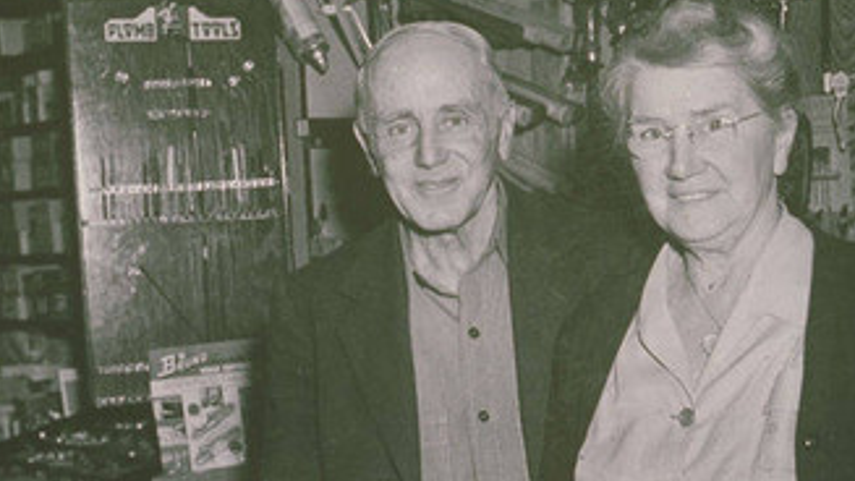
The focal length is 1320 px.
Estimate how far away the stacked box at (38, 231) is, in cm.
499.6
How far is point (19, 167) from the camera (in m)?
5.05
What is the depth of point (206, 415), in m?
3.17
